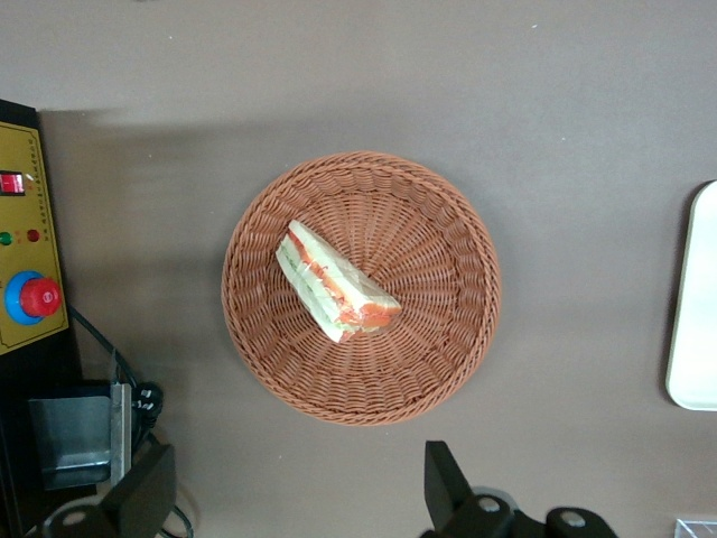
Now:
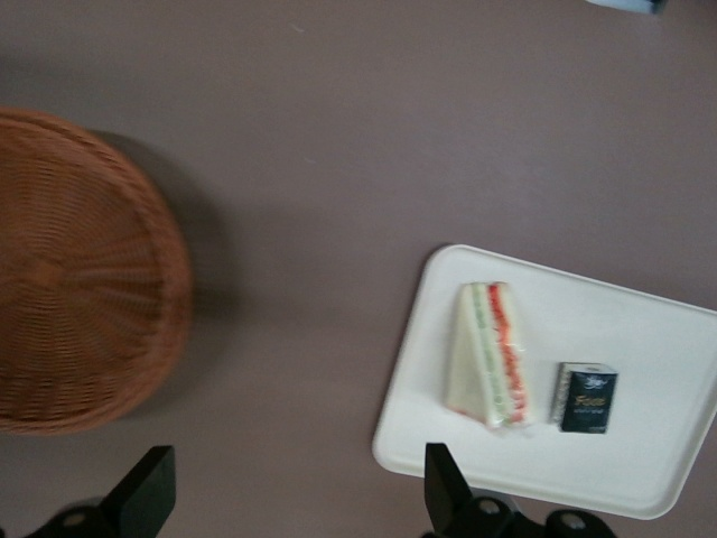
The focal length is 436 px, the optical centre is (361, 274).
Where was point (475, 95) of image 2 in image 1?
[716, 39]
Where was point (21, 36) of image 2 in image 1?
[318, 100]
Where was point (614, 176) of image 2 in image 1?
out of view
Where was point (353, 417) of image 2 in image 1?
[641, 365]
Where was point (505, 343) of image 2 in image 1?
out of view
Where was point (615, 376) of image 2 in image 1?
out of view
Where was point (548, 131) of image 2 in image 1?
out of view
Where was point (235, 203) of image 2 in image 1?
[506, 193]
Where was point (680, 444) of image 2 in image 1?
out of view
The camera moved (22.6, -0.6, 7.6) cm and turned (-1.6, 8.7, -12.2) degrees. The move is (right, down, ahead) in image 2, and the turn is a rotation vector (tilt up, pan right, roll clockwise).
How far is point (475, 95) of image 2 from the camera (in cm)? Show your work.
Same point in image 1: (716, 39)
Lens distortion: small
Without the rotation = (716, 39) rotated by (1.6, -8.7, 12.2) degrees = (658, 116)
Parallax in x = 658 - 475 = 183 px
Pixels from centre = 658 - 361 = 297 px
Depth = (focal length · move right - pixels from centre · move ahead) / parallax = (436 · 22.6 - 297 · 7.6) / 183 = (9853.6 - 2257.2) / 183 = 7596.4 / 183 = 41.5 cm
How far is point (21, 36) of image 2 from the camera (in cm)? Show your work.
Same point in image 1: (318, 100)
Lens distortion: small
Without the rotation = (318, 100) rotated by (1.6, -8.7, 12.2) degrees = (290, 70)
Parallax in x = 290 - 21 = 269 px
Pixels from centre = 290 - 361 = -71 px
Depth = (focal length · move right - pixels from centre · move ahead) / parallax = (436 · 22.6 - (-71) · 7.6) / 269 = (9853.6 - (-539.6)) / 269 = 10393.2 / 269 = 38.6 cm
